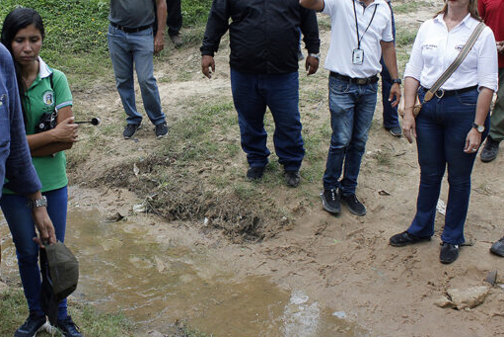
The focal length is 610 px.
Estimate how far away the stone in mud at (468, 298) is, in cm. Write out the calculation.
Edges: (447, 294), (490, 289)
Actual size ~ 30.1 cm
Size in pixels = sqrt((490 - 447)**2 + (294 - 289)**2) = 43 px
Distance from the camera = focal length * actual size / size in pixels = 610 * 30.1 / 43 = 427.0 cm
